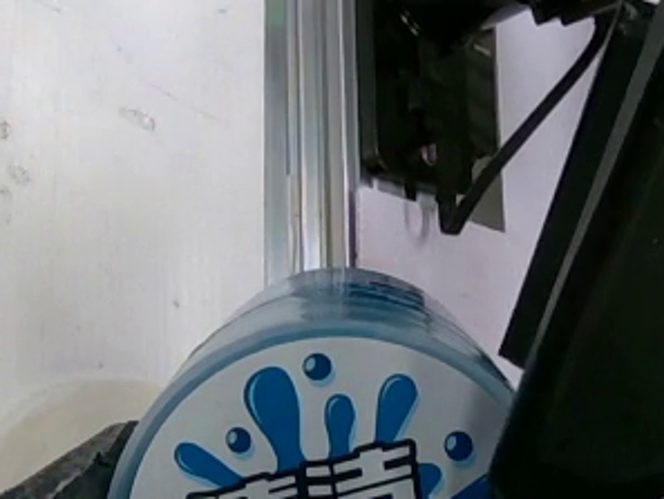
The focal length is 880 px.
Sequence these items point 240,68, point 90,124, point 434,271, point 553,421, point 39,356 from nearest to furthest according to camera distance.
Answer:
point 553,421, point 39,356, point 90,124, point 240,68, point 434,271

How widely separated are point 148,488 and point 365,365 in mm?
32

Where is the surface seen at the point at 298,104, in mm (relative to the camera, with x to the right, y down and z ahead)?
(-14, -61, 386)

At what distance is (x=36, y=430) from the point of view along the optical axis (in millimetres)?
270

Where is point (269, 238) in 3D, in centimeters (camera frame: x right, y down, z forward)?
(-2.5, -0.4, 35.7)

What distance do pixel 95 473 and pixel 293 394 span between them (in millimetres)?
31

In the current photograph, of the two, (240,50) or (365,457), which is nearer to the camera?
(365,457)

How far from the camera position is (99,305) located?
0.983 ft

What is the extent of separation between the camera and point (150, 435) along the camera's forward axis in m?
0.114

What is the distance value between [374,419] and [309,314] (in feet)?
0.055

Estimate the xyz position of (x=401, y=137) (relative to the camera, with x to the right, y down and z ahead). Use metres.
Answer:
(0.033, -0.051, 0.414)

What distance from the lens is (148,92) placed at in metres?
0.332

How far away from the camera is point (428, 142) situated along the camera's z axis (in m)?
0.428

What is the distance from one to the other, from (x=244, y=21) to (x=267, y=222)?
0.083m

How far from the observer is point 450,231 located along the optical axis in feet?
1.407

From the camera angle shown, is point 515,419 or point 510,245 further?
point 510,245

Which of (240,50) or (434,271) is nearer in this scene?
(240,50)

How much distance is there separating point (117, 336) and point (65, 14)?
11.2 centimetres

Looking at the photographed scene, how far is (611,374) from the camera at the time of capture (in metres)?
0.092

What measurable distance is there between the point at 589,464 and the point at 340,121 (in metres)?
0.314

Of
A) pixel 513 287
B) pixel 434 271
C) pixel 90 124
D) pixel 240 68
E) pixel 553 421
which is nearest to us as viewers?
pixel 553 421

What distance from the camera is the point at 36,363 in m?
0.280

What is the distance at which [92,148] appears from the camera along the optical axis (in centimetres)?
31.2
